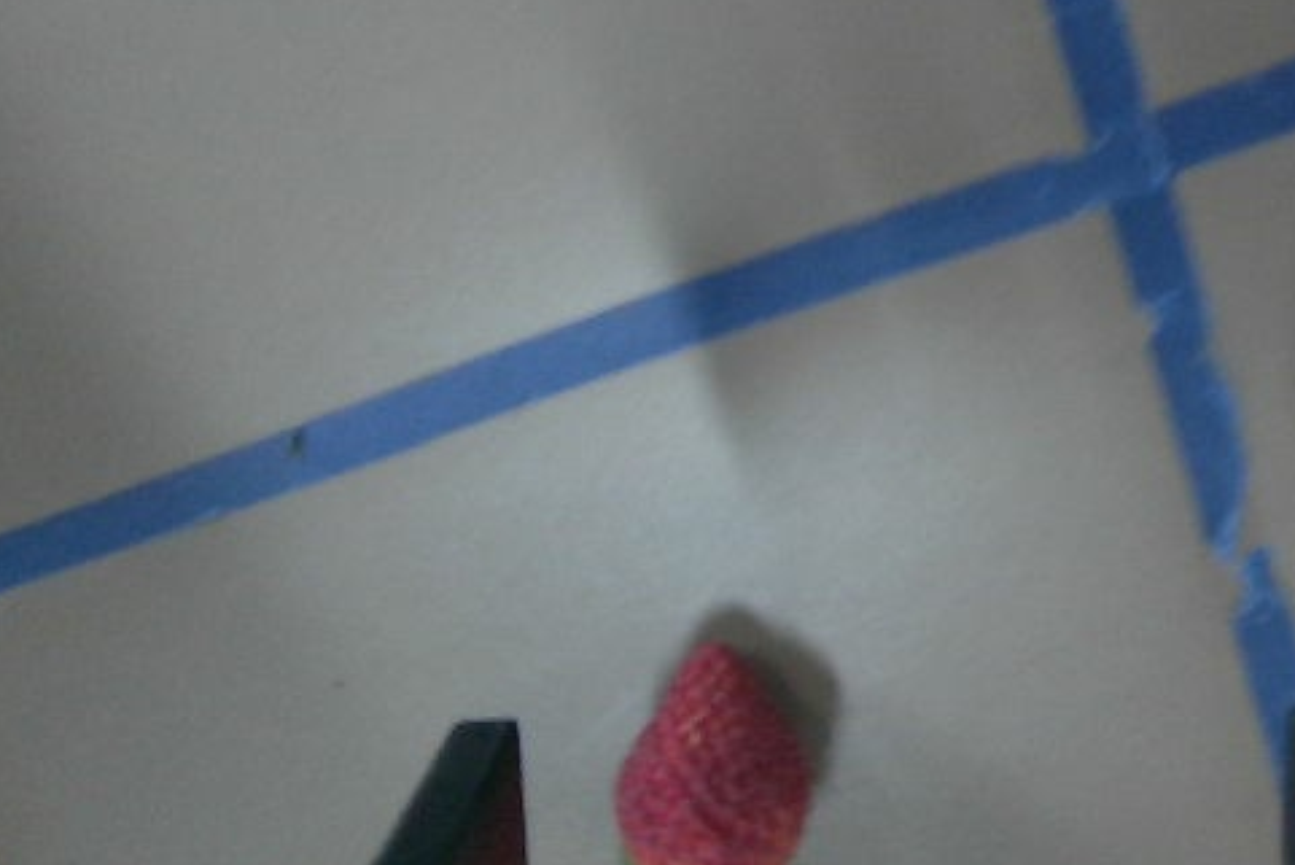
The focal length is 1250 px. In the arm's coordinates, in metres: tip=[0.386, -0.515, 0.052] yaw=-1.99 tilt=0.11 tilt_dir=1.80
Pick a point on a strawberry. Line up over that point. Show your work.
Strawberry: pixel (717, 772)
Spot straight below the gripper: (903, 573)
Error right in the image ≈ -0.033 m
Error up in the image ≈ -0.037 m
Image right, in the arm's axes = (cos(yaw), sin(yaw)) = (cos(-1.99), sin(-1.99)) = (-0.407, -0.913)
Image up, in the arm's axes = (-sin(yaw), cos(yaw)) = (0.913, -0.407)
Move = error right · image right + error up · image up = -0.033 · (-0.407, -0.913) + (-0.037) · (0.913, -0.407) = (-0.020, 0.045) m
Goal = tip + move = (0.386, -0.515) + (-0.020, 0.045) = (0.366, -0.470) m
Distance to move = √((-0.020)² + 0.045²) = 0.049 m
Lined up to begin with (within 0.02 m)? 0.049 ≥ 0.02, so no
